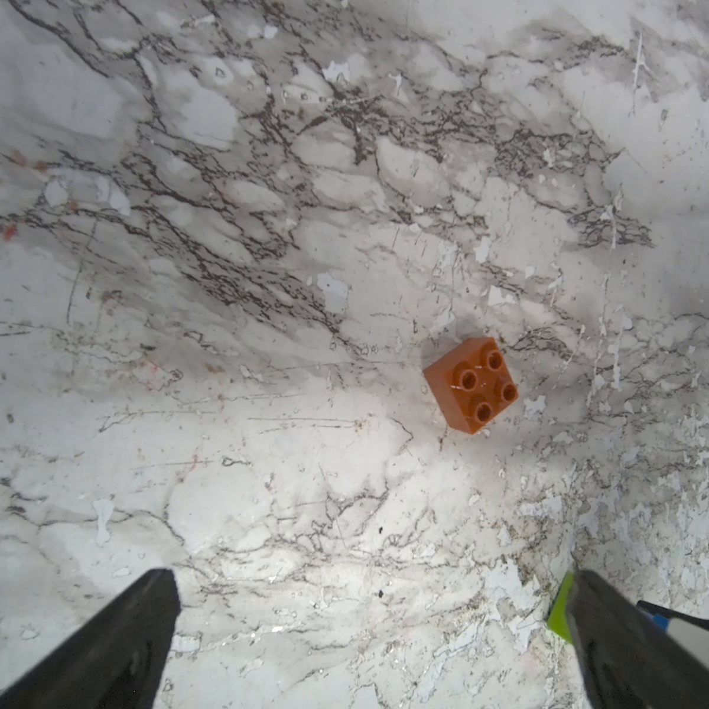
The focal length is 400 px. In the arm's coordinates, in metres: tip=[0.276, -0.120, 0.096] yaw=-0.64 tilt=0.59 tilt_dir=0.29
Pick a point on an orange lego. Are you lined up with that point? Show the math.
Orange lego: pixel (471, 382)
Spot straight below the gripper: (293, 483)
Error right in the image ≈ 0.076 m
Error up in the image ≈ 0.040 m
Image right, in the arm's axes = (cos(yaw), sin(yaw)) = (cos(-0.64), sin(-0.64)) = (0.802, -0.597)
Image up, in the arm's axes = (-sin(yaw), cos(yaw)) = (0.597, 0.802)
Move = error right * image right + error up * image up = 0.076 * (0.802, -0.597) + 0.040 * (0.597, 0.802) = (0.085, -0.013) m
Target = tip + move = (0.276, -0.120) + (0.085, -0.013) = (0.361, -0.133) m
Length of the move = sqrt(0.085^2 + (-0.013)^2) = 0.086 m
Lined up (within 0.02 m)? 0.086 >= 0.02, so no
